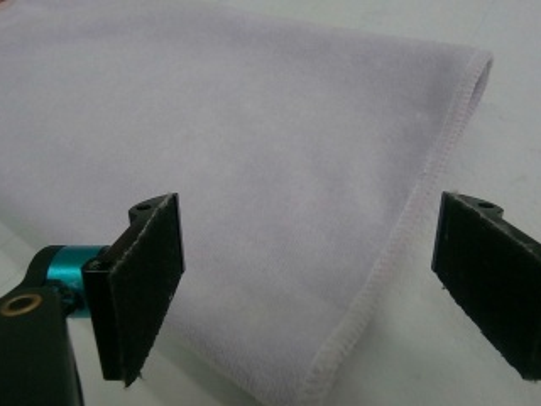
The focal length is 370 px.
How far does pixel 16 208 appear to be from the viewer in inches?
7.19

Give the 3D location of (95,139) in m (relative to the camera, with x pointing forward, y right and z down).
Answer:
(0.213, -0.102, -0.037)

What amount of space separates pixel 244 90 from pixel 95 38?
0.524 feet

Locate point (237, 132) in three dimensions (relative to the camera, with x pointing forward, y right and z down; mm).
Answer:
(203, -18, -39)

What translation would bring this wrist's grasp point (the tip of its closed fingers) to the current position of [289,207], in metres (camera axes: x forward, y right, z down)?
(0.053, 0.000, -0.005)

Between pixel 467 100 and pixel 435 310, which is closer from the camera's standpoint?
pixel 435 310

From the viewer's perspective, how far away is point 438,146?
0.177m

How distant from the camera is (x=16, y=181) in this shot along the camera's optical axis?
196 millimetres

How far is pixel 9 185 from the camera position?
0.639ft

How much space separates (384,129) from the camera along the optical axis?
0.625ft

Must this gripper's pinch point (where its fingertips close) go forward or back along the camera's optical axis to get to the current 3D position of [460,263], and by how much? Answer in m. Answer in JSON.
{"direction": "back", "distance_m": 0.023}

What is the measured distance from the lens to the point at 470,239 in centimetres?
8.5

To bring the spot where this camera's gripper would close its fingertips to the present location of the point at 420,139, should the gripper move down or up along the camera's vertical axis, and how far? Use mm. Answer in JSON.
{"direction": "up", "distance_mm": 38}

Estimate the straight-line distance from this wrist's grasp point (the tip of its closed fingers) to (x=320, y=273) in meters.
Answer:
0.039

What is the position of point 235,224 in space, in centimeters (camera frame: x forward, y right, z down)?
(16.3, -1.5, 0.9)

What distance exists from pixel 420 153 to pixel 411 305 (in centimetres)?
7.9

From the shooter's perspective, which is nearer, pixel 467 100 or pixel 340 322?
pixel 340 322

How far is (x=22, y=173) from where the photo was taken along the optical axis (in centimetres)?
20.0

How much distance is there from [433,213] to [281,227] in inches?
2.54

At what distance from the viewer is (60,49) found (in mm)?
293

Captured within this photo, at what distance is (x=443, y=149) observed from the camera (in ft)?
0.577

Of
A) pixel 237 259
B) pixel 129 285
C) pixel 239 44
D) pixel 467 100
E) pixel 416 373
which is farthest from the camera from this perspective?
pixel 239 44

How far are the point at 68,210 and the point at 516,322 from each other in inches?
7.18

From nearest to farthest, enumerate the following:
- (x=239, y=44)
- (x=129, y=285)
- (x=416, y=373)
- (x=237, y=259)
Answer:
1. (x=129, y=285)
2. (x=416, y=373)
3. (x=237, y=259)
4. (x=239, y=44)

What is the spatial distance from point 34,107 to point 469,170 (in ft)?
0.863

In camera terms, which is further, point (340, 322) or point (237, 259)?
point (237, 259)

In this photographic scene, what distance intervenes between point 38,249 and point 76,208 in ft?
0.082
